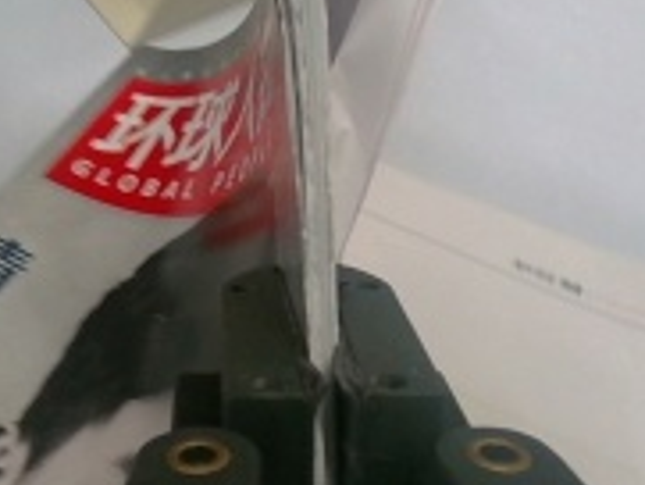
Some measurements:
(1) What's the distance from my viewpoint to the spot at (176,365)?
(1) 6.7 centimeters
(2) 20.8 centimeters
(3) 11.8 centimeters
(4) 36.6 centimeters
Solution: (2)
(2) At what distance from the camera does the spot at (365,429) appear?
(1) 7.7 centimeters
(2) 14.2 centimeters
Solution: (1)
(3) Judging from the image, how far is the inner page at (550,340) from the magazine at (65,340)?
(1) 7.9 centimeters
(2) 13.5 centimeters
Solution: (2)
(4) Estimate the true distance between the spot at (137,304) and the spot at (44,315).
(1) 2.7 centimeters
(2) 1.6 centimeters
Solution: (1)
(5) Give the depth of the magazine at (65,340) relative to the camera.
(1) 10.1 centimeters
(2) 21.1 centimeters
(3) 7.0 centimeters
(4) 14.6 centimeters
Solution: (2)
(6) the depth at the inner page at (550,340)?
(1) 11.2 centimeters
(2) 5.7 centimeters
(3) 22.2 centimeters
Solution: (3)
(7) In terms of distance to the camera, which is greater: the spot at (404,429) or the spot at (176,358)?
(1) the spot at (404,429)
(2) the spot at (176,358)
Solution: (2)
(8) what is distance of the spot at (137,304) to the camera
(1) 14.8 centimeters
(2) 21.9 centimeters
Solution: (2)
